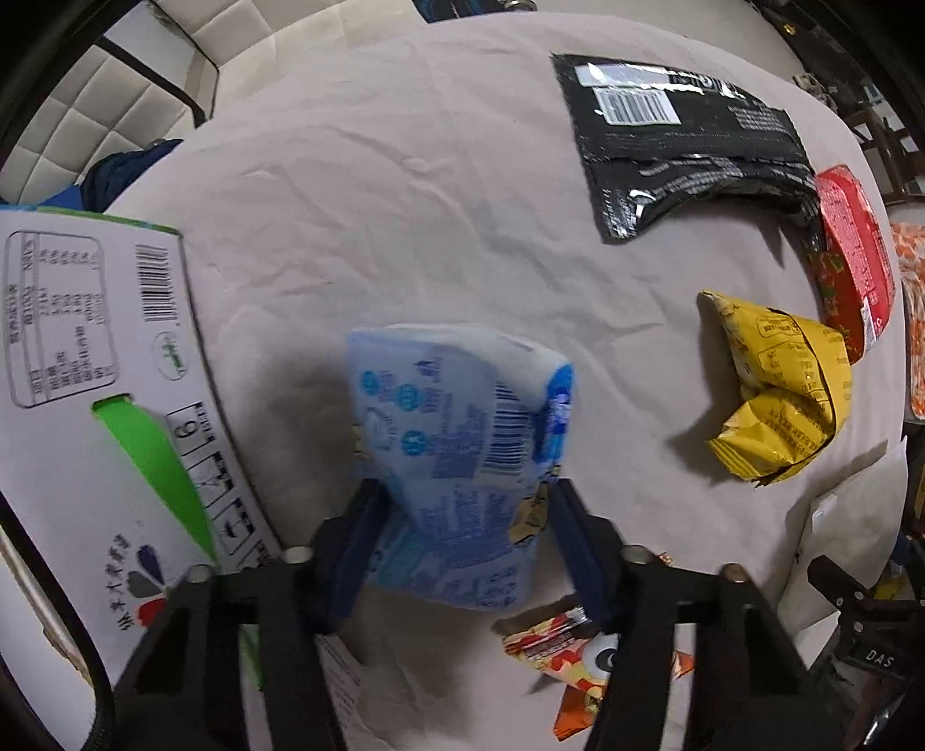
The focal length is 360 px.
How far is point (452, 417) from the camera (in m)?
0.091
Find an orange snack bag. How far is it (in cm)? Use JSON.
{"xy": [584, 653], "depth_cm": 12.0}
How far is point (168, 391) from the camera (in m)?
0.098
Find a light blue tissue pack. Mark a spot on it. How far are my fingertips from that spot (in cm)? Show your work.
Where the fingertips would meet: pixel (461, 486), depth: about 13.1 cm
Light blue tissue pack: pixel (457, 439), depth: about 9.3 cm
Forward = object depth - fingertip depth = 9.3 - 13.1 = -3.8 cm
Right of the fingertips: about -0.1 cm
Down from the fingertips: about -2.3 cm
Straight-line distance = sqrt(forward^2 + right^2 + down^2) = sqrt((-3.8)^2 + (-0.1)^2 + (-2.3)^2) = 4.4 cm
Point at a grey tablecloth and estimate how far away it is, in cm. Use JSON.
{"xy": [376, 202], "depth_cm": 10.8}
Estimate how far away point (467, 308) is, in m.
0.116
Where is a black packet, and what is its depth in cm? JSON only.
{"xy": [688, 144], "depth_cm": 9.4}
